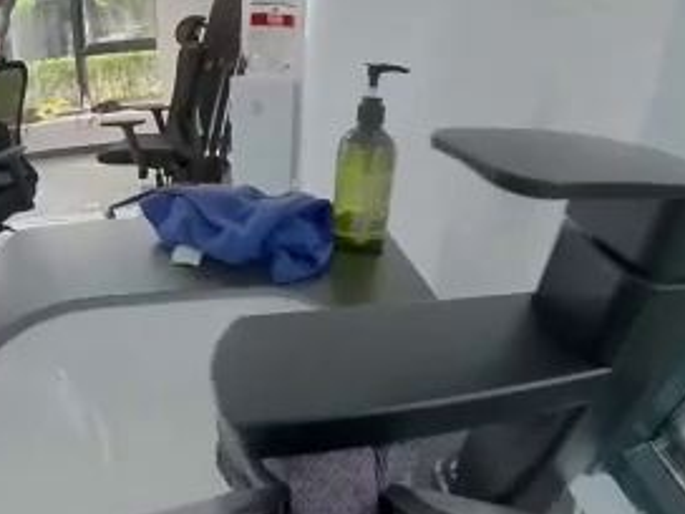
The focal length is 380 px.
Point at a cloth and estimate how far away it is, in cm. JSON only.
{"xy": [237, 225], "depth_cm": 35.1}
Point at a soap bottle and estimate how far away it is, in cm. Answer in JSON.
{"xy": [366, 159], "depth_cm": 34.7}
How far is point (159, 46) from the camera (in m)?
3.004
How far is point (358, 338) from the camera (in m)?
0.106
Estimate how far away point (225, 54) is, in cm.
192.4
